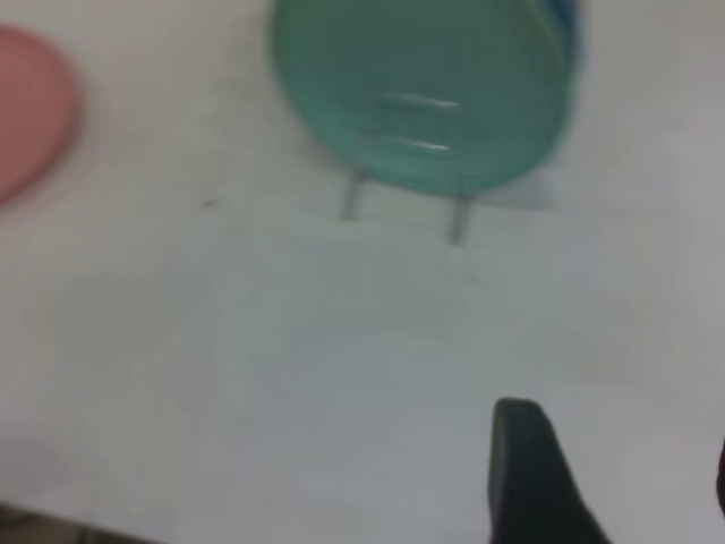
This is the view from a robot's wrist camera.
The point at (515, 291) and the point at (597, 385): distance (cm)?
Answer: Roughly 8.3 centimeters.
The point at (679, 302) and the point at (482, 504): distance (cm)?
Answer: Roughly 19.9 centimeters.
The point at (672, 91) and the point at (438, 411): distance (cm)?
Answer: Roughly 34.1 centimeters.
Tell me how far into the scene the point at (672, 91) sits, measured from the camera. (in cm)
Answer: Roughly 57.3 centimeters.
From the camera, how far is the point at (293, 427) (cm)?
Answer: Roughly 44.8 centimeters.
So how far away from us is the point at (515, 291) in this picture (cm)?
Answer: Roughly 48.9 centimeters.
Find the depth of the point at (438, 411). (in cm)
Answer: Roughly 44.9 centimeters.
